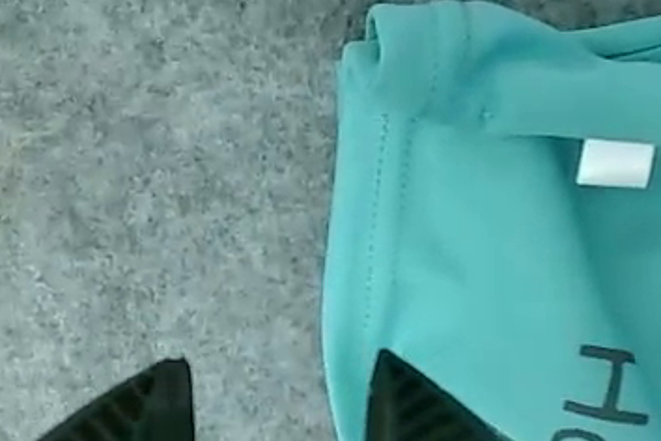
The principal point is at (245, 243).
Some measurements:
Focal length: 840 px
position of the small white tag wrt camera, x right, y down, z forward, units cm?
8.4, -1.8, 19.2

